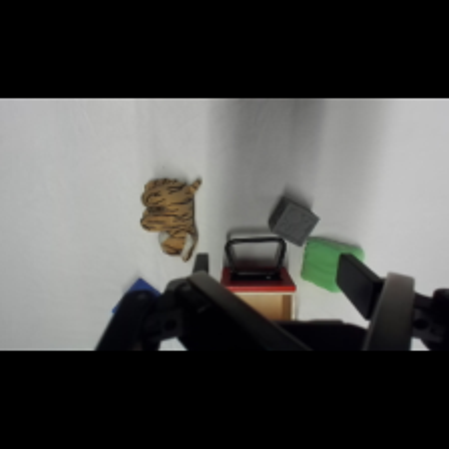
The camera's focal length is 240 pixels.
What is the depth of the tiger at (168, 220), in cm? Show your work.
Physical span: about 12.4 cm
Edges: (166, 254), (172, 180)
Span in the image = sqrt((172 - 166)^2 + (254 - 180)^2) = 74 px
Depth = focal length * physical span / span in the image = 240 * 12.4 / 74 = 40.2 cm
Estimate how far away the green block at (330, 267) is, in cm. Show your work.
Physical span: about 8.5 cm
Edges: (325, 287), (338, 241)
Span in the image = sqrt((338 - 325)^2 + (287 - 241)^2) = 48 px
Depth = focal length * physical span / span in the image = 240 * 8.5 / 48 = 42.5 cm
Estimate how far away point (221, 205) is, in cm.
43.2
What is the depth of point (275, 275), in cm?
41.4
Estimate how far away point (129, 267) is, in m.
0.472
